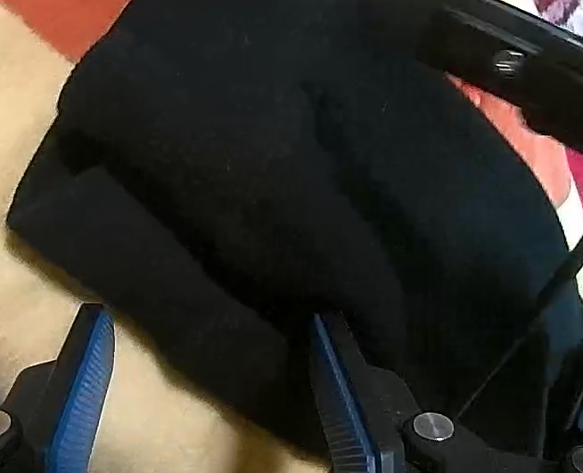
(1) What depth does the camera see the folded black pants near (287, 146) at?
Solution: around 13.6 cm
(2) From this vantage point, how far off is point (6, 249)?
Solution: around 10.9 cm
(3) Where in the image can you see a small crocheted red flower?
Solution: I can't spot any small crocheted red flower.
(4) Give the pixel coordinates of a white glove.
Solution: I don't see any white glove in this image.
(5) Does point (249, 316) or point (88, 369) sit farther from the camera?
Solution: point (249, 316)
